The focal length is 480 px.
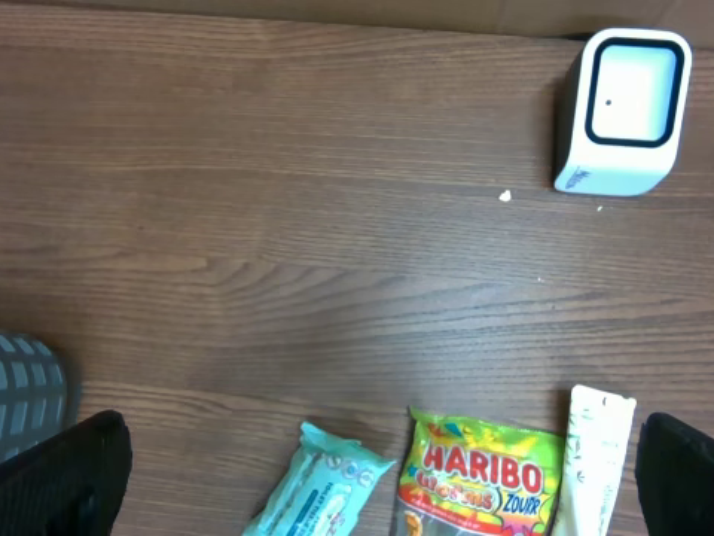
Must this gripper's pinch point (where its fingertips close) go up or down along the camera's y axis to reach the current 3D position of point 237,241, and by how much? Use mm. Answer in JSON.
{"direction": "up", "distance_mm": 59}

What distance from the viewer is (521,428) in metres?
0.42

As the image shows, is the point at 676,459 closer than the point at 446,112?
Yes

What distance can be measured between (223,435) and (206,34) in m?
0.40

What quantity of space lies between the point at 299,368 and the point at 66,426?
217 millimetres

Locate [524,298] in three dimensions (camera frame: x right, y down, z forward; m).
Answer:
(0.155, 0.028, 0.441)

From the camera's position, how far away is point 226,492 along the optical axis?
1.408 ft

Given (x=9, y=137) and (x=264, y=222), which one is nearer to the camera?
(x=264, y=222)

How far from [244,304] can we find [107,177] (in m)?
0.19

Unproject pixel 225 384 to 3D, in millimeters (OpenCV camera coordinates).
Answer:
(-119, 107, 445)

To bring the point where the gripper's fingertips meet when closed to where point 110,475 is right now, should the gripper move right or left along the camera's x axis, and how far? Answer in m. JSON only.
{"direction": "left", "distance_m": 0.048}

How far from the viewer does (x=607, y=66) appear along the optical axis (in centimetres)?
38.5

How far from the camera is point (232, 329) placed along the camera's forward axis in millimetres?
453

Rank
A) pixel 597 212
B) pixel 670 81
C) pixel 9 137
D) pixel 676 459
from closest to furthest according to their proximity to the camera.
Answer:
pixel 676 459, pixel 670 81, pixel 597 212, pixel 9 137

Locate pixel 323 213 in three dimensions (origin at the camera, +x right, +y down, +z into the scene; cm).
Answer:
(-3.1, -5.2, 46.6)

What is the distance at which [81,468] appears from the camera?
0.08 m

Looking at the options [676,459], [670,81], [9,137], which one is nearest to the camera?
[676,459]

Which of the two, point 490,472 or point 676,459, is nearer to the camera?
point 676,459

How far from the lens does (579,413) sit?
0.38 metres

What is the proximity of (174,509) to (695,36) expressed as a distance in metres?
0.66

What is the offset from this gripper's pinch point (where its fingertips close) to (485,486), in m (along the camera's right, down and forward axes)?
(0.101, 0.142, 0.289)

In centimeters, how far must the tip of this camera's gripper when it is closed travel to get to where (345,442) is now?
33.0

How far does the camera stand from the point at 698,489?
6.9cm

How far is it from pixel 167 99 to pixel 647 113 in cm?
44.7

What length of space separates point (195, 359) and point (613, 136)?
0.41 metres

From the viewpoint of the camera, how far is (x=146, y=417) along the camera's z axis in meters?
0.44

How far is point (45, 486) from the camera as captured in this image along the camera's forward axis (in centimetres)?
7.3
